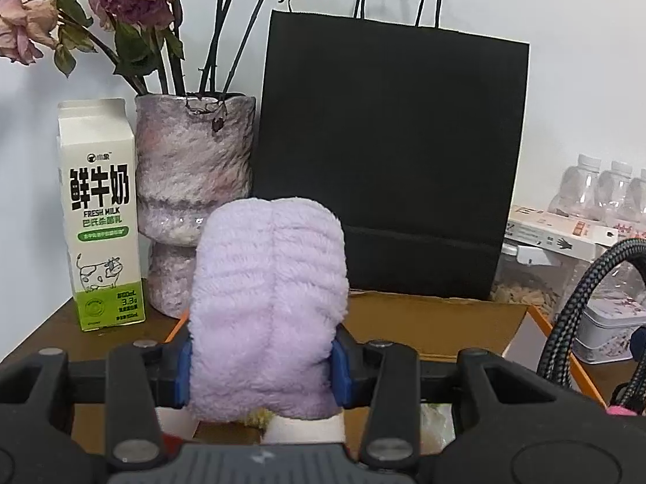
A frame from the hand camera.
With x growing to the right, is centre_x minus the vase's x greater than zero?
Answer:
Yes.
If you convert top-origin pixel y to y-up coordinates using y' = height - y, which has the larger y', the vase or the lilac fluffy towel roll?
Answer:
The vase.
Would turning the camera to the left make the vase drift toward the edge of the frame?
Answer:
No.
